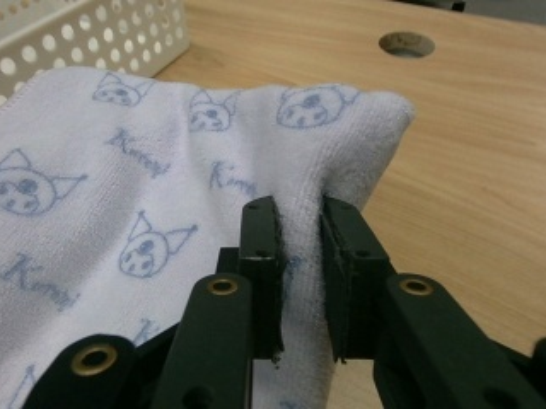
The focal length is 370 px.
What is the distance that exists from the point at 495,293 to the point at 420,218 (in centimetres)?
5.3

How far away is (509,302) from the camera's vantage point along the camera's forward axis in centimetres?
17.9

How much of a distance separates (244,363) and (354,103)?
0.250 ft

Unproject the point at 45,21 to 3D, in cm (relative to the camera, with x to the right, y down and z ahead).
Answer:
(-13.4, -10.8, 21.3)

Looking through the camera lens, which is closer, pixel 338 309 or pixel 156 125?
pixel 338 309

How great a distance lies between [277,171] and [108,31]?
0.728ft

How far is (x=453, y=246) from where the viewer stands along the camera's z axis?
0.20 meters

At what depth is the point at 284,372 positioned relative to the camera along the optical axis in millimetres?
83

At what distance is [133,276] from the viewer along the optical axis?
3.89 inches

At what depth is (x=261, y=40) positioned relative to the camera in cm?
35.3

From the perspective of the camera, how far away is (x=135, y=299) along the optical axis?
0.10 m

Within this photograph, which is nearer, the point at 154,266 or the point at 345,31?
the point at 154,266

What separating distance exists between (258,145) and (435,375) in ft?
0.29

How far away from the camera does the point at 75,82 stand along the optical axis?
0.522 feet

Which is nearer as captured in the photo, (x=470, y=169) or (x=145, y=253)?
(x=145, y=253)

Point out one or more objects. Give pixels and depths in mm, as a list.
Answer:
- towel (72, 126): 135 mm

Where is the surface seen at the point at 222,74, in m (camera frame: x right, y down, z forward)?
(-0.043, -0.112, 0.317)

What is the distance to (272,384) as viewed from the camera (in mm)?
81
